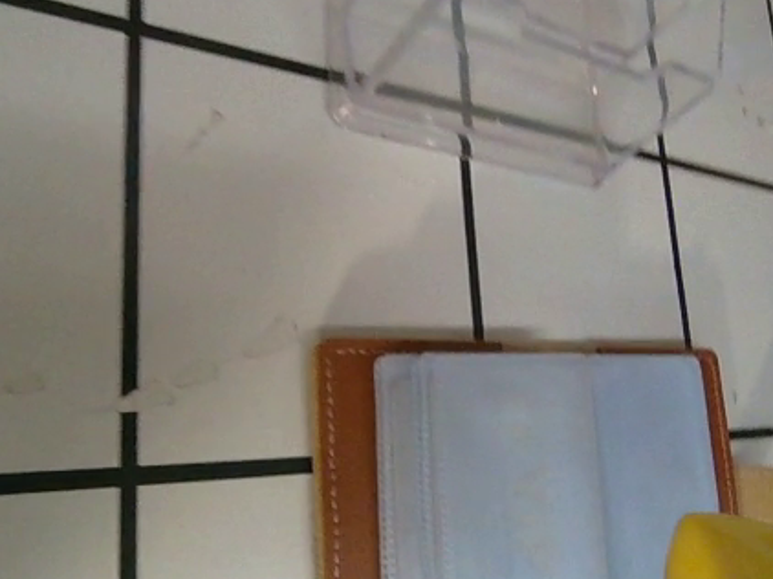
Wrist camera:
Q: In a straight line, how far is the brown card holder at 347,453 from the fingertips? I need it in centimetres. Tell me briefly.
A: Something like 7.7 cm.
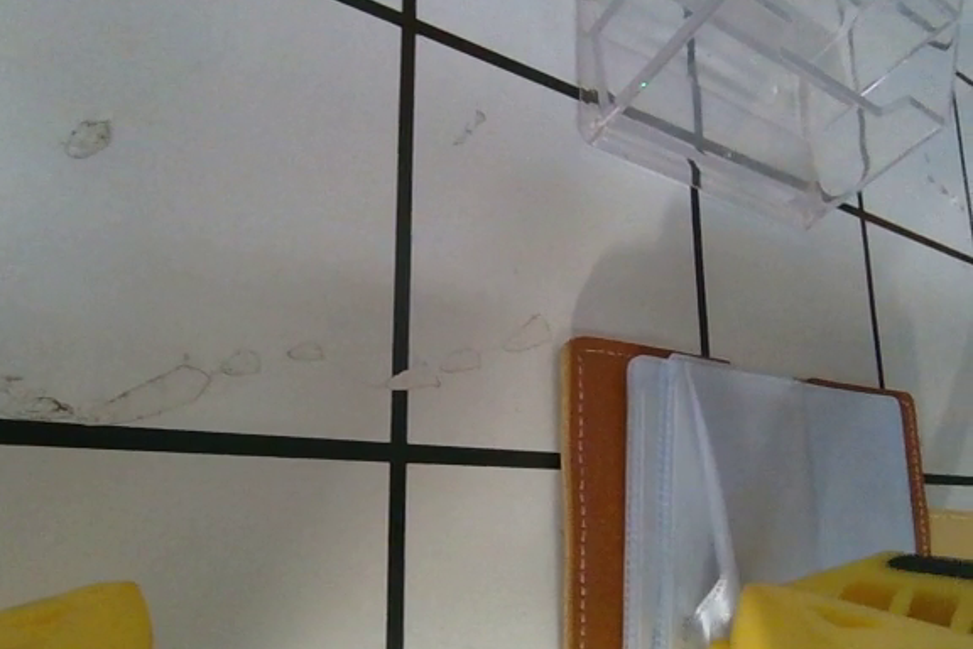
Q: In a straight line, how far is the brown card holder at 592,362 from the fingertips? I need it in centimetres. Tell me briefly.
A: Something like 8.7 cm.
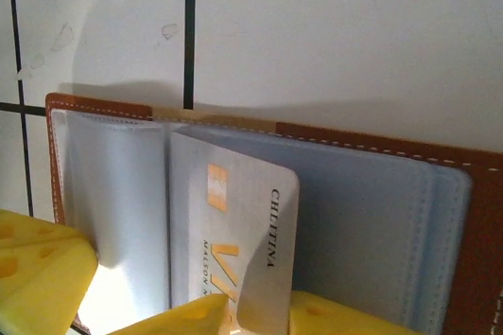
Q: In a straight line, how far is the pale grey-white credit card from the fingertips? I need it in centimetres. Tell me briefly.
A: Something like 2.8 cm.
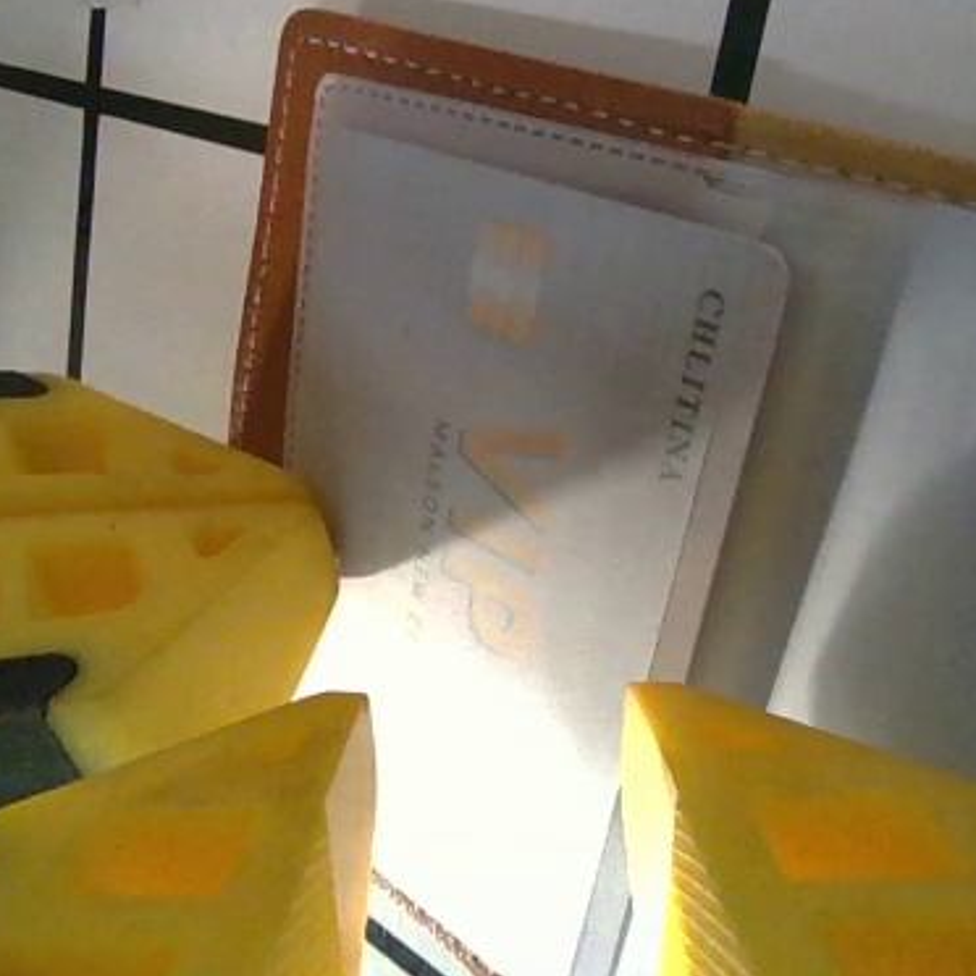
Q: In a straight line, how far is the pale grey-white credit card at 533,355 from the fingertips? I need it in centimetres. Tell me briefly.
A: Something like 3.7 cm.
